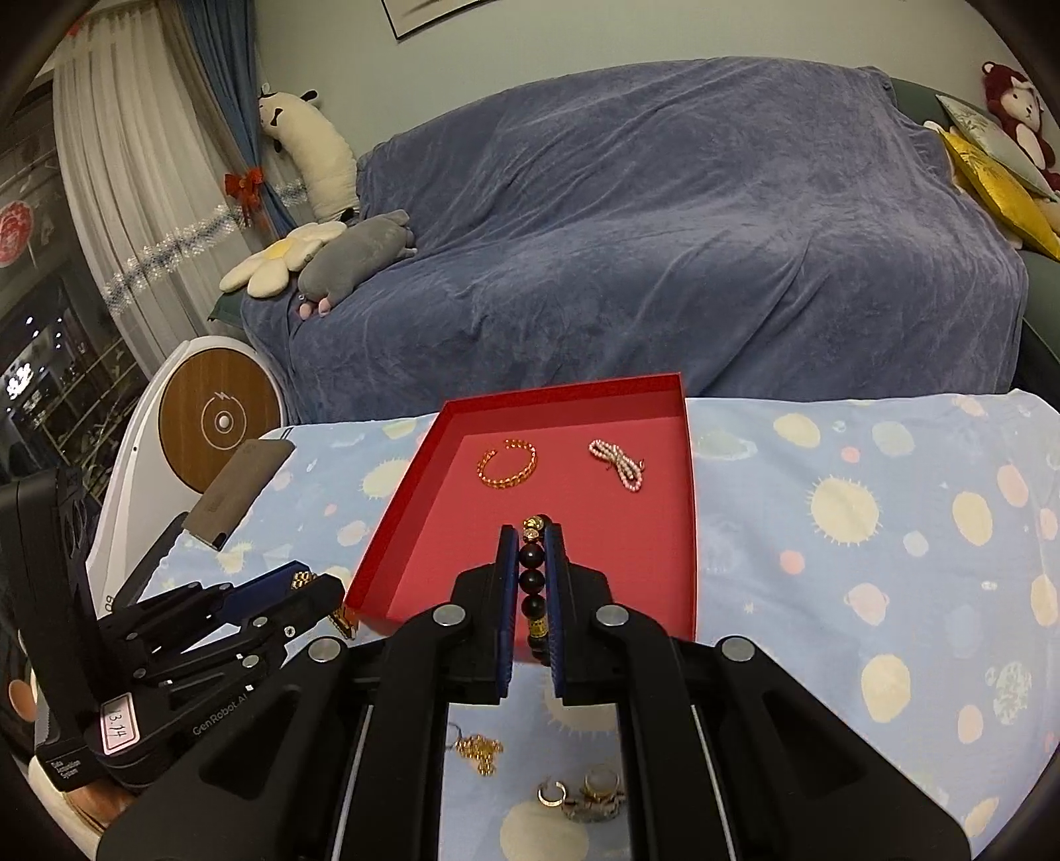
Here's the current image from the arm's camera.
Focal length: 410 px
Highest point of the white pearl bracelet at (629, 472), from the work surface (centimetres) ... 1.6
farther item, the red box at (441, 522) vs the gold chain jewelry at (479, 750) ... red box
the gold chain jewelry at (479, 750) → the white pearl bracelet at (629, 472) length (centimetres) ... 23.8
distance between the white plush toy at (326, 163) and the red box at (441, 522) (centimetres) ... 180.8
